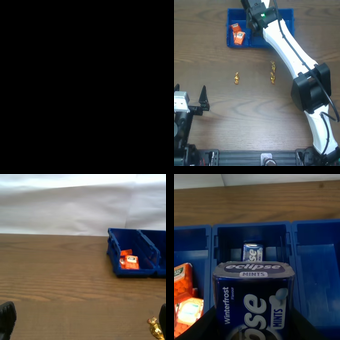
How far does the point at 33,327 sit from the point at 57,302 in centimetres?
6.9

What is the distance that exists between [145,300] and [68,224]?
399 millimetres

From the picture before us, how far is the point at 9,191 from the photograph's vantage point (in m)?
0.526

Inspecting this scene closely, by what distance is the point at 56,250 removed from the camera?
509mm

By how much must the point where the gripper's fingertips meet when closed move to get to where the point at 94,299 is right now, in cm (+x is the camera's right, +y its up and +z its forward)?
(2.5, -5.8, 23.4)

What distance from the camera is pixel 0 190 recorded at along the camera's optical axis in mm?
524

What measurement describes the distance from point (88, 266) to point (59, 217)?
25.1cm

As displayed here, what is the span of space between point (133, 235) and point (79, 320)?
0.330 m

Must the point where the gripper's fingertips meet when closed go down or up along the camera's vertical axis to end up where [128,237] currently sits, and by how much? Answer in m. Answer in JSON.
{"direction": "up", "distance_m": 0.101}

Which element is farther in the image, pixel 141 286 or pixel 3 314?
pixel 141 286

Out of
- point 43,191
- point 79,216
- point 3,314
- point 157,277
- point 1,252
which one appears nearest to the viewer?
point 3,314

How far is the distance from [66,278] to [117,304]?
144mm

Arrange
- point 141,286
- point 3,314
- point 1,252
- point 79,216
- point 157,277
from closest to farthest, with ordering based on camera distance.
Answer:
point 3,314 → point 141,286 → point 157,277 → point 1,252 → point 79,216

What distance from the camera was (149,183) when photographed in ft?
1.713

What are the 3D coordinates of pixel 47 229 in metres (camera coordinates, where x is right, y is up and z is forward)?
(-0.141, 0.112, 0.602)

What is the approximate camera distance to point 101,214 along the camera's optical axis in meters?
0.576

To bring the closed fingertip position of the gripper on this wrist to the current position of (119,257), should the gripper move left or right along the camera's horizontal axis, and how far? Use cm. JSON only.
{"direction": "right", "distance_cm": 9.0}

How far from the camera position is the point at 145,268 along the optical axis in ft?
1.348

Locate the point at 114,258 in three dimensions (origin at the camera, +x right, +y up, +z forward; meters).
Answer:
(0.086, -0.003, 0.411)

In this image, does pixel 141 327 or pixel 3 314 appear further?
pixel 141 327

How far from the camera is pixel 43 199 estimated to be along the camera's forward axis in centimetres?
54.3

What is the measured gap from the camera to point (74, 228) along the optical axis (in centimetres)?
60.4

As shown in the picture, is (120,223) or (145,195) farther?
(120,223)

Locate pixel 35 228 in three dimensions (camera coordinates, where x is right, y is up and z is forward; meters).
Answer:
(-0.189, 0.114, 0.600)

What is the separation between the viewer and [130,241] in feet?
1.644

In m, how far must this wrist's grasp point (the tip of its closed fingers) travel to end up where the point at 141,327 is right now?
0.230

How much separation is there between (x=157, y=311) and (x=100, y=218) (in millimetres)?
393
